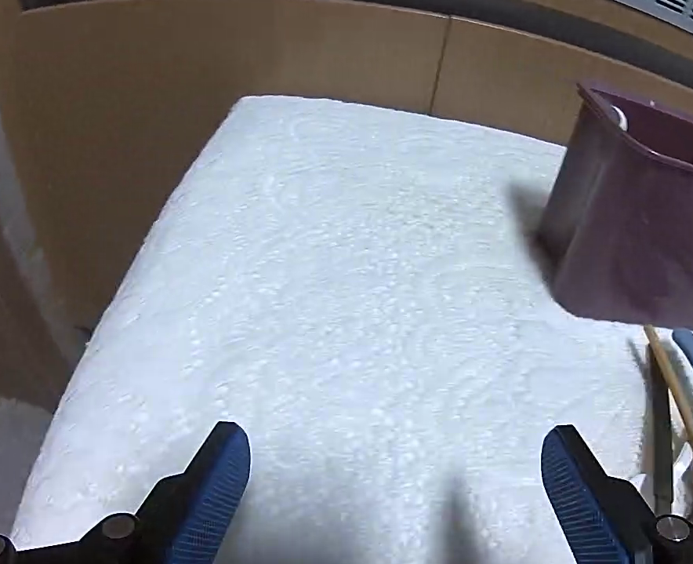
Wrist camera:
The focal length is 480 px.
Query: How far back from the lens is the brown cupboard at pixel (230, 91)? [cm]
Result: 42.2 centimetres
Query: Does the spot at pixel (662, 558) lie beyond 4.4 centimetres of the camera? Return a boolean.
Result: True
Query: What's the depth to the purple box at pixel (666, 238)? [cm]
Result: 19.9 centimetres
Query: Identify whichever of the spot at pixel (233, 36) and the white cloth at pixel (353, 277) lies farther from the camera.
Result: The spot at pixel (233, 36)
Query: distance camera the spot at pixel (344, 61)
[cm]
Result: 39.1 centimetres
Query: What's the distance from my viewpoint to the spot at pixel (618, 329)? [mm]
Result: 240 millimetres
